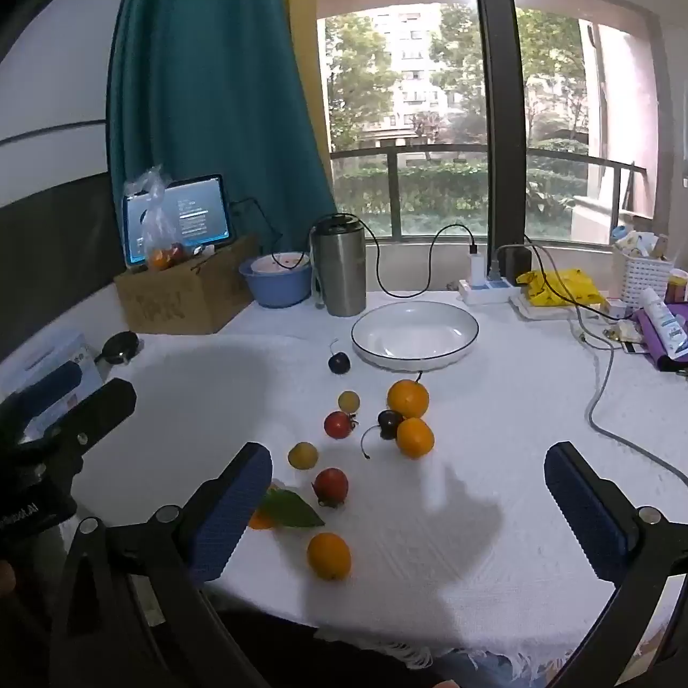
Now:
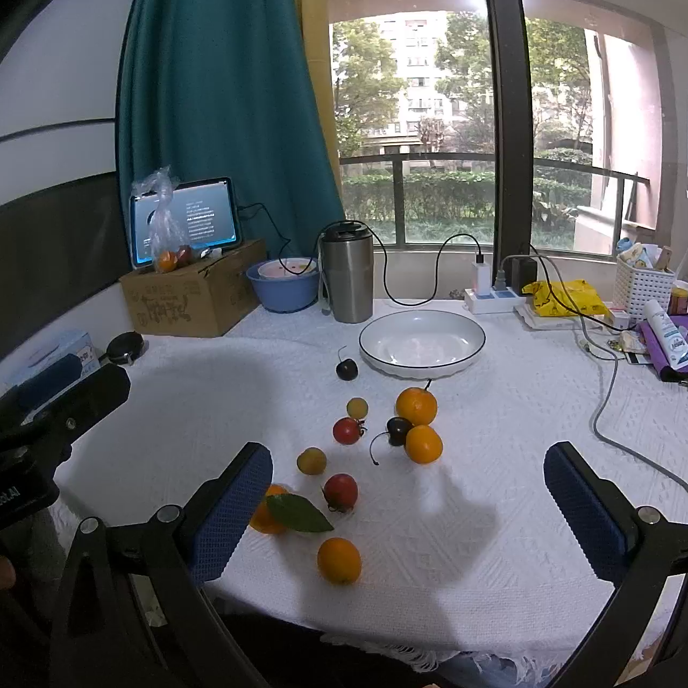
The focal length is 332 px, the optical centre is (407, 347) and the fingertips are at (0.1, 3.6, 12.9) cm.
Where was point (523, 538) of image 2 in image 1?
[515, 531]
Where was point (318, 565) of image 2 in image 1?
[308, 560]
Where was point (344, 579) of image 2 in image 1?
[334, 574]
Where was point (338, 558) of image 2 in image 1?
[328, 553]
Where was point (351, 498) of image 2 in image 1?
[341, 493]
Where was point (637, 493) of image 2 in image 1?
[634, 486]
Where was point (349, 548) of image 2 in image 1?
[339, 543]
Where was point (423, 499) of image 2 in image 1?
[414, 493]
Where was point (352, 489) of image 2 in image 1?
[342, 483]
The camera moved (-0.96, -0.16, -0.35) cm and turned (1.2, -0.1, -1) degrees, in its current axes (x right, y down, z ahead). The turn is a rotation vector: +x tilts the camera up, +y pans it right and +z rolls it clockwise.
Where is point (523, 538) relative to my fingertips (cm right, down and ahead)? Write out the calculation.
In image 1: (515, 531)
Lens distortion: too large to triangulate
Depth by eye ≈ 21.9 cm
Right of the camera ≈ 9.2 cm
Down from the camera ≈ 15.1 cm
Offset = (right, down, depth) - fingertips = (9.2, 15.1, 21.9) - (0.1, 3.6, 12.9) = (9.1, 11.5, 9.0) cm
If I closed now, would that point be between the fingertips? no
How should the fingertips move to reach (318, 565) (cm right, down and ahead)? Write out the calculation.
In image 1: (308, 560)
Lens distortion: too large to triangulate
Depth by eye ≈ 19.3 cm
Right of the camera ≈ -6.3 cm
Down from the camera ≈ 15.5 cm
Offset = (right, down, depth) - fingertips = (-6.3, 15.5, 19.3) - (0.1, 3.6, 12.9) = (-6.4, 11.9, 6.4) cm
If I closed now, would that point be between the fingertips? no
